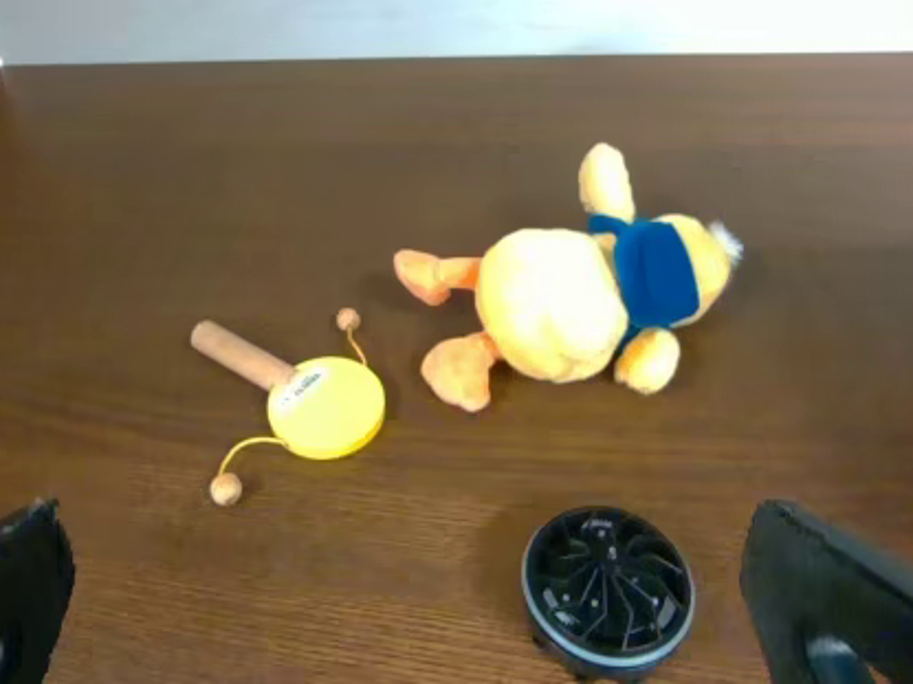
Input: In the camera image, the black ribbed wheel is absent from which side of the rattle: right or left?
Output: Left
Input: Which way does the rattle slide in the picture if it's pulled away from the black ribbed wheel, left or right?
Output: Left
